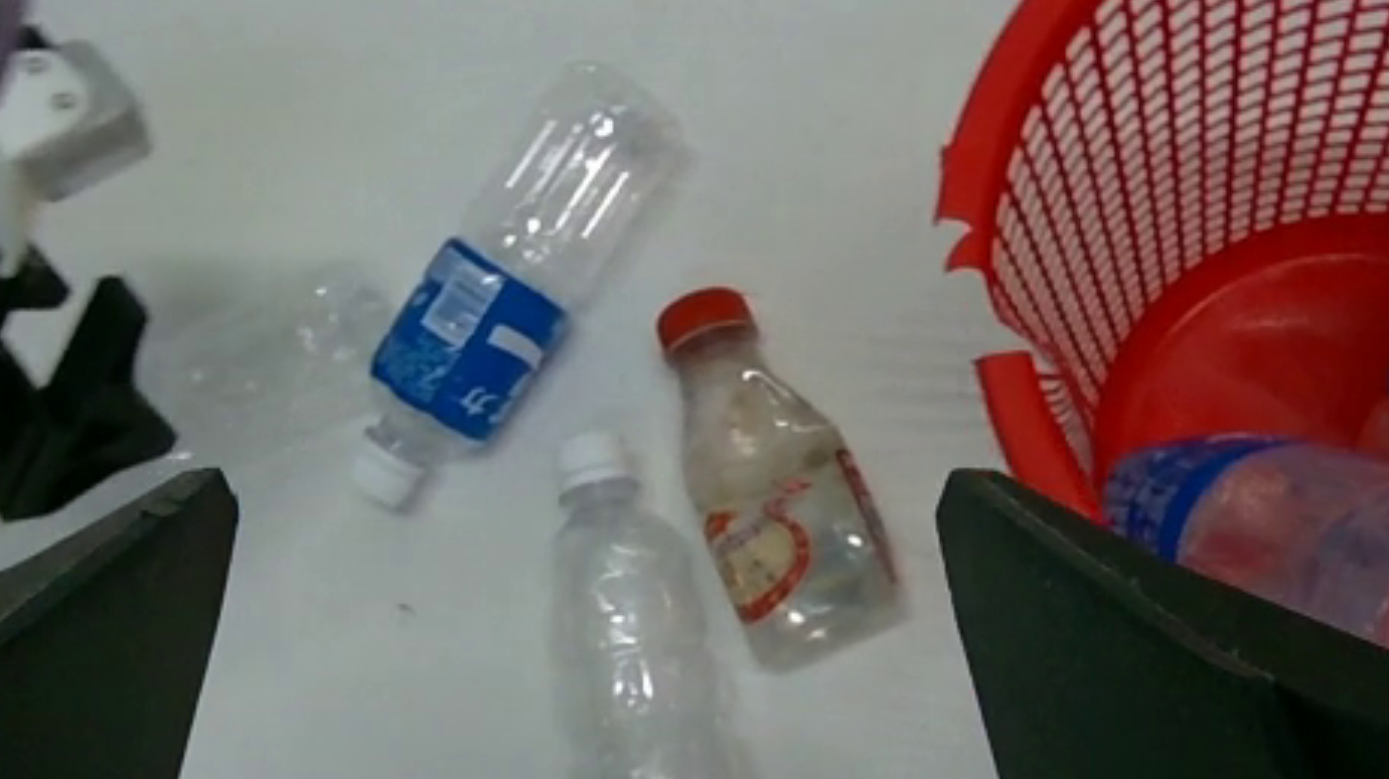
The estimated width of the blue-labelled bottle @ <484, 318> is 61 mm.
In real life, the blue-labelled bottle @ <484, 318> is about 223 mm long.
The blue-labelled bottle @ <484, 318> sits 489 mm from the camera.
